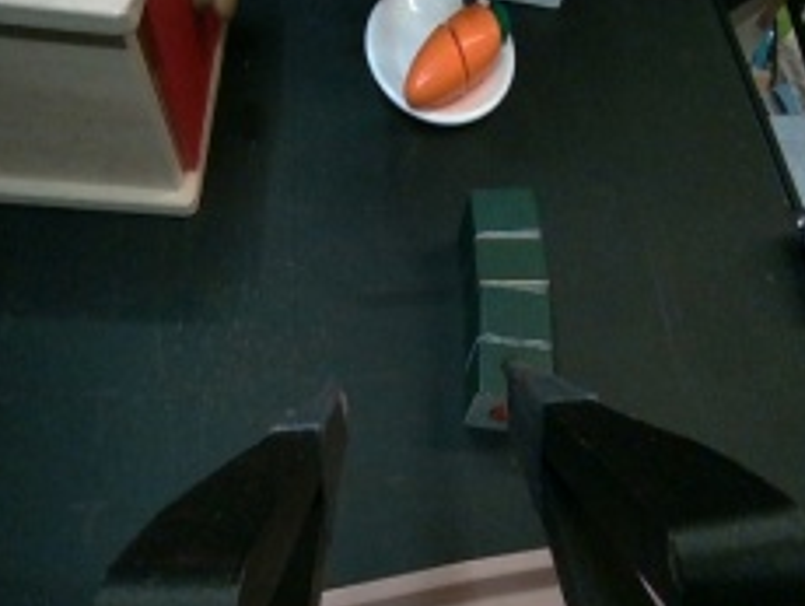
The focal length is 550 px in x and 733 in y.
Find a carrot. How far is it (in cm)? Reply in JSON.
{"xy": [463, 47], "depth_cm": 35.1}
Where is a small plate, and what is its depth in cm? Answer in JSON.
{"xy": [411, 12], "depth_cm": 39.0}
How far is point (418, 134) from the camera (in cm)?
36.2
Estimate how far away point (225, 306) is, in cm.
30.8
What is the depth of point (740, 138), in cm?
39.1
